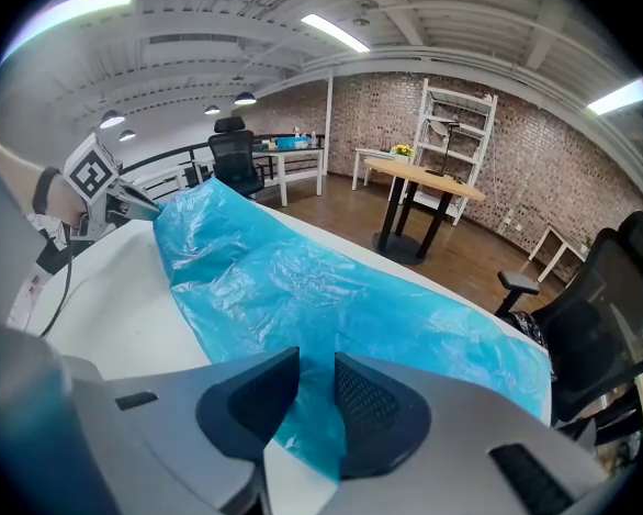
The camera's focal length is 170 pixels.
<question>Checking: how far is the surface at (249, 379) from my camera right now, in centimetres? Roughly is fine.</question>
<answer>6 cm</answer>
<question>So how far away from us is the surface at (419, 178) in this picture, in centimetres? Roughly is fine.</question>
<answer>86 cm</answer>
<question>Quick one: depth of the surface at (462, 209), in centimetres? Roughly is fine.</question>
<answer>204 cm</answer>
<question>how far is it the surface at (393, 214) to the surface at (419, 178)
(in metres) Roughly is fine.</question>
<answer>0.46 m</answer>
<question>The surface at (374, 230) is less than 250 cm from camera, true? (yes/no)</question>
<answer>yes</answer>
